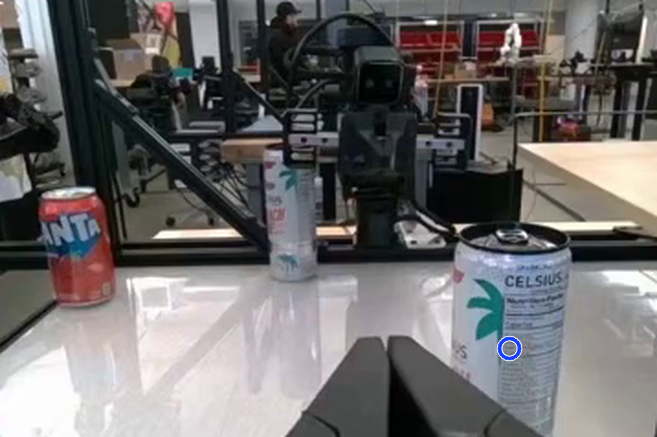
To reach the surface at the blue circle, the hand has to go right.
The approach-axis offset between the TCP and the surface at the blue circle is 159 millimetres.
